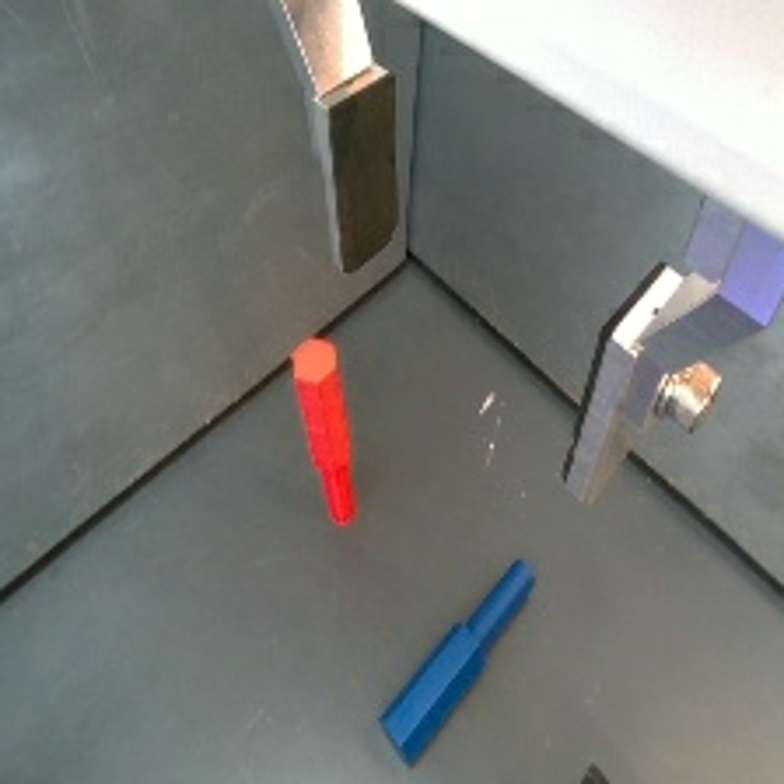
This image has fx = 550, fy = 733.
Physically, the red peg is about 10 cm in length.
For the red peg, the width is 2 cm.
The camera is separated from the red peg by 28 cm.
